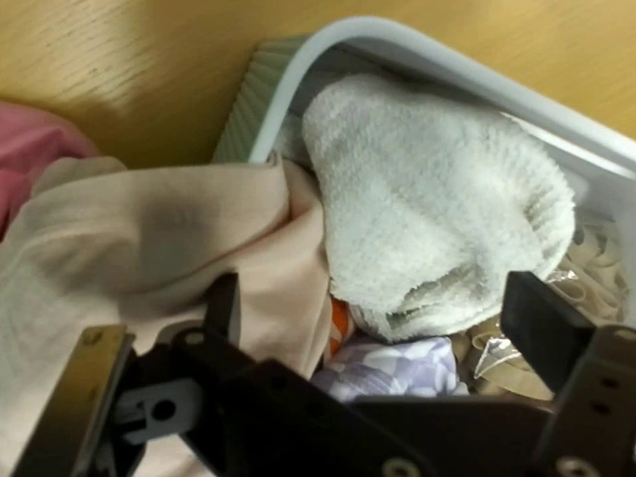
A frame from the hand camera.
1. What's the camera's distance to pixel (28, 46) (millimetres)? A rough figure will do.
261
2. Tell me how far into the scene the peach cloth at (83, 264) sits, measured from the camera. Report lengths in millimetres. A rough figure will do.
157
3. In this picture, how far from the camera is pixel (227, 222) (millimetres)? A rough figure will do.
165
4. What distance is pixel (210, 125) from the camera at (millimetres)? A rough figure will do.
301
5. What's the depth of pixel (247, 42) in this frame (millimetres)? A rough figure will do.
286
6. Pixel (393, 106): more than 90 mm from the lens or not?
yes
